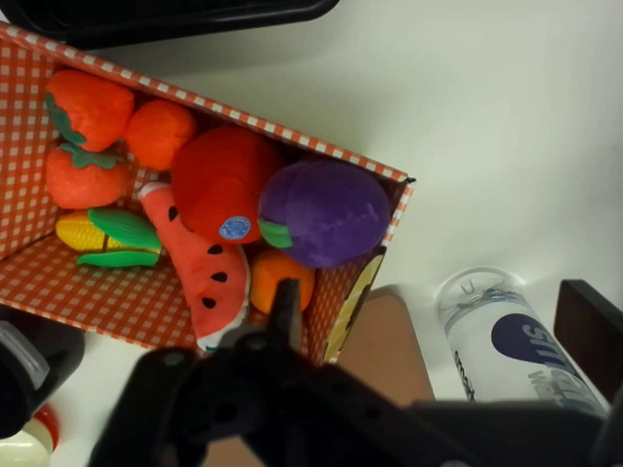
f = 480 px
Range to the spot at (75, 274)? Maybe 36.9 cm.
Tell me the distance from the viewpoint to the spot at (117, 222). About 37.1 cm.
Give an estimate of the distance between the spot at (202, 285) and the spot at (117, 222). I'd say 8.4 cm.
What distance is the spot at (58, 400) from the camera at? Roughly 49.2 cm.
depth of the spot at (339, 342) I'd estimate 32.5 cm.
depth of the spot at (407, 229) Roughly 39.8 cm from the viewpoint.
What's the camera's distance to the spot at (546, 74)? The depth is 34.6 cm.
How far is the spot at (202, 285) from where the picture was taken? 35.4 cm, roughly.
